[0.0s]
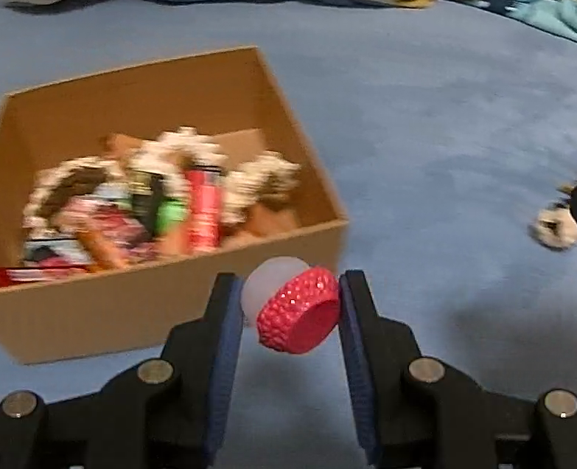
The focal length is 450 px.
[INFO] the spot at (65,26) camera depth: 50.9 cm
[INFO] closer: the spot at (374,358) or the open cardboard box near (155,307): the spot at (374,358)
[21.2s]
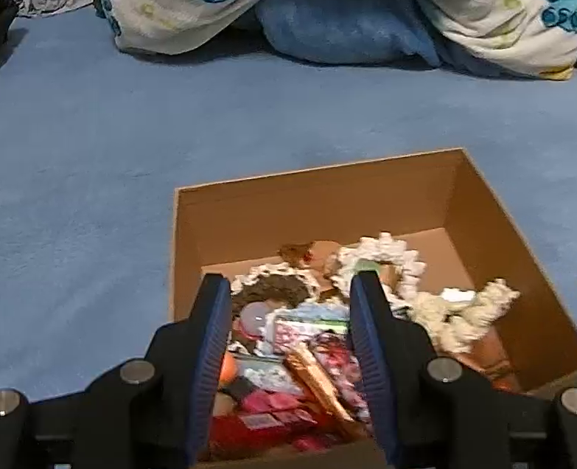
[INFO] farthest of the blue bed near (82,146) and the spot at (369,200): the blue bed near (82,146)
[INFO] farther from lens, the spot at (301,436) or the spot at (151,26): the spot at (151,26)
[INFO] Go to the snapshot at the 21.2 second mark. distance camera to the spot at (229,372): 25.3 cm
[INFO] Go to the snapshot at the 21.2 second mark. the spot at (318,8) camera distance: 49.0 cm
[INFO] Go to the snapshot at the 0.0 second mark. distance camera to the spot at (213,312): 10.5 cm
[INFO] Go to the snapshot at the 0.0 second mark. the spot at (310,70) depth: 43.7 cm
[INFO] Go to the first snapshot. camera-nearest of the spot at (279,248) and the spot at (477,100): the spot at (279,248)
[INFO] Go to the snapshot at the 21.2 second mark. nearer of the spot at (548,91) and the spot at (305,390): the spot at (305,390)
